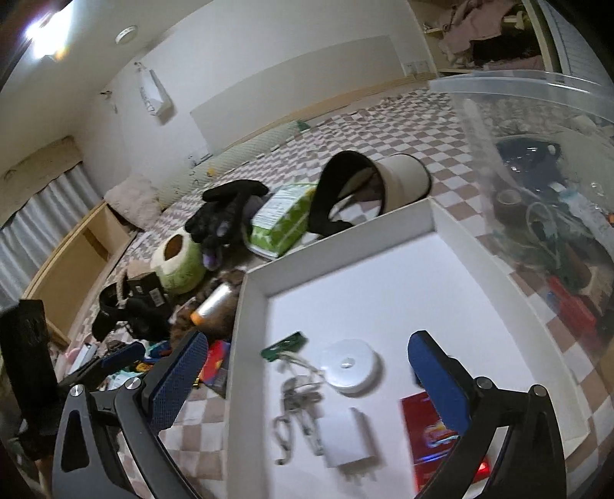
How far back from the lens is the white charger plug @ (347, 438)?
Options: 0.143 meters | 0.252 meters | 0.774 meters | 0.441 meters
=> 0.143 meters
The round white disc @ (351, 363) closer than the red cigarette pack @ (434, 434)?
Options: No | Yes
=> No
Which is nearer to us in this shot, the black-and-white visor @ (370, 181) or pixel (246, 119)?
Options: the black-and-white visor @ (370, 181) | pixel (246, 119)
=> the black-and-white visor @ (370, 181)
Please tell me the depth of the white shallow box @ (434, 223) as seen from the camera.
Options: 0.282 meters | 0.595 meters
=> 0.282 meters
between pixel (141, 363) and the green tag @ (284, 346) which is further from camera
Options: the green tag @ (284, 346) | pixel (141, 363)
=> pixel (141, 363)
